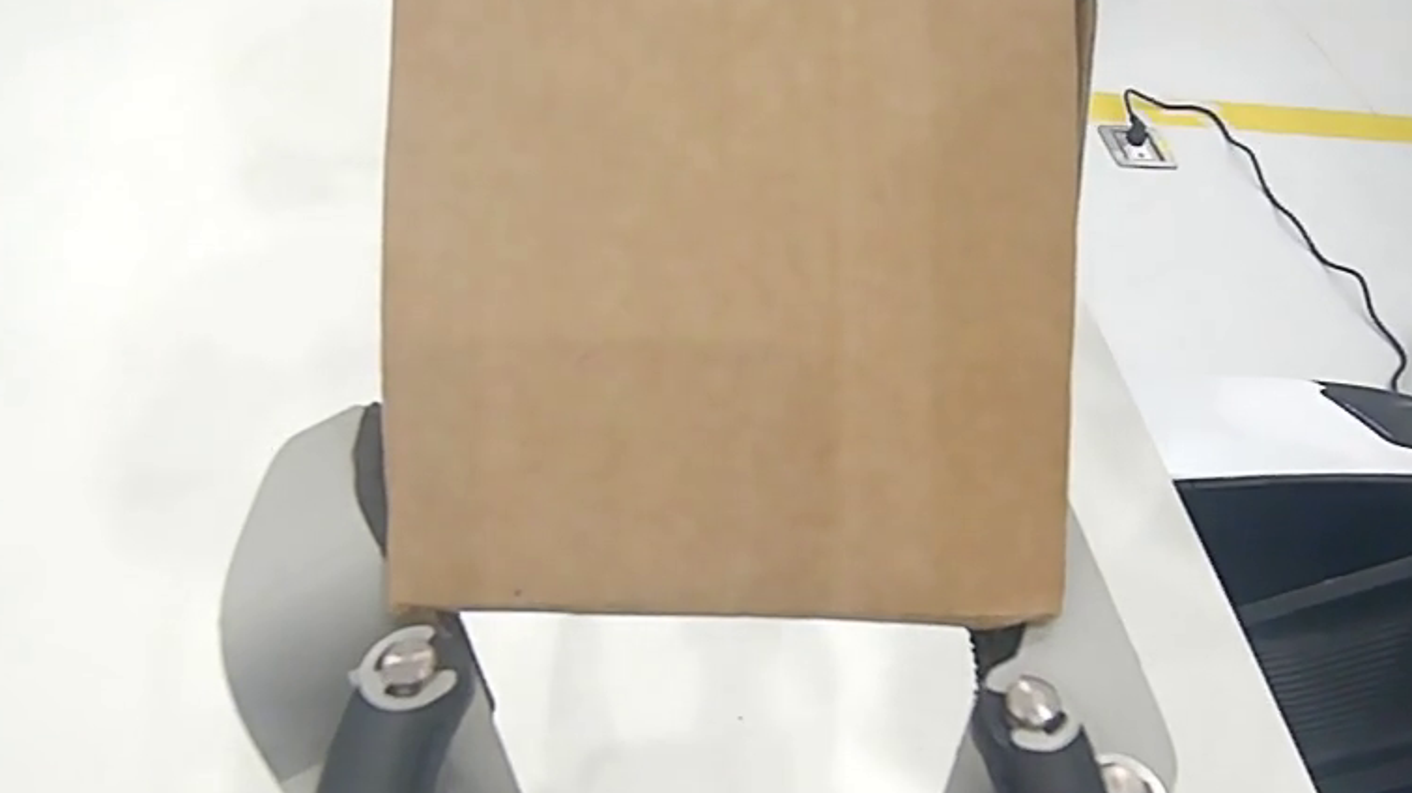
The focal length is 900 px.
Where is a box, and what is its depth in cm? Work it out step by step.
Position in the image: (735, 158)
Edges: (389, 135), (1078, 160)
Size in the image = sqrt((1078 - 389)**2 + (160 - 135)**2) = 689 px
Real size ~ 7.6 cm
Distance from the camera = focal length * real size / size in the image = 900 * 7.6 / 689 = 9.9 cm
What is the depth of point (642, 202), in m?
0.095
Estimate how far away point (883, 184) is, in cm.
9.9
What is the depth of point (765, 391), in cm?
9.8
